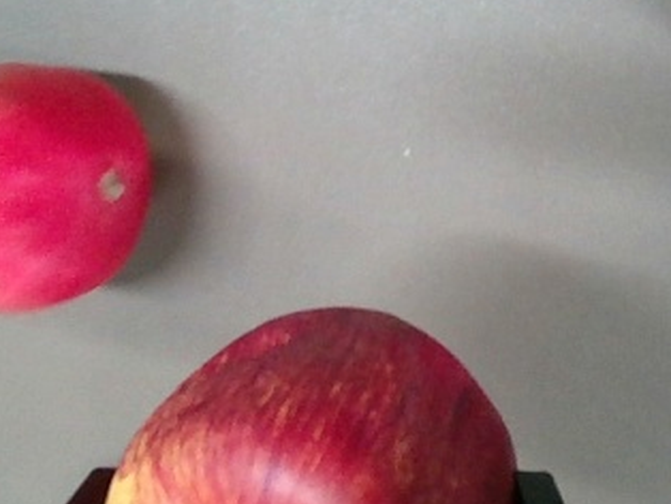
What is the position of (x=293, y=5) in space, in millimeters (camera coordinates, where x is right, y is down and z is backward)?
(-13, -76, -252)

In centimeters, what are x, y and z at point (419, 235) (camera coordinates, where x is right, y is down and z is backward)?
(2.7, -0.5, -26.3)

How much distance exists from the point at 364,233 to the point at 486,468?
5.53 inches

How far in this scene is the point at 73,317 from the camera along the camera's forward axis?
0.304 m

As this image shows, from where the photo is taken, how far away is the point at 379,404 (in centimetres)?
12.6

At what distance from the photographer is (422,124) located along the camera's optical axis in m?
0.253

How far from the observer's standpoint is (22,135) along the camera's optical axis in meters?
0.221

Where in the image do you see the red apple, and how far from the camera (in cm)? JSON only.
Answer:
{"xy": [313, 496], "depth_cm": 11.8}

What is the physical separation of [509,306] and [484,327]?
1.1 centimetres

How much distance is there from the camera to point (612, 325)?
0.841 ft

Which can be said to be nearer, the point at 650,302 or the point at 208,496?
the point at 208,496

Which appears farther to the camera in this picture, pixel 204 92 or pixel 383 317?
pixel 204 92

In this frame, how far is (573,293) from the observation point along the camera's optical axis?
0.841 ft

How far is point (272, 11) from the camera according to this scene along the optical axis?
254mm

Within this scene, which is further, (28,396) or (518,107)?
(28,396)

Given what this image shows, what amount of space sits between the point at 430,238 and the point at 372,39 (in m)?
0.064

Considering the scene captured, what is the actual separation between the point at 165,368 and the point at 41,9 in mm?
129

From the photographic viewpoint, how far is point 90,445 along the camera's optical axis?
1.043 feet
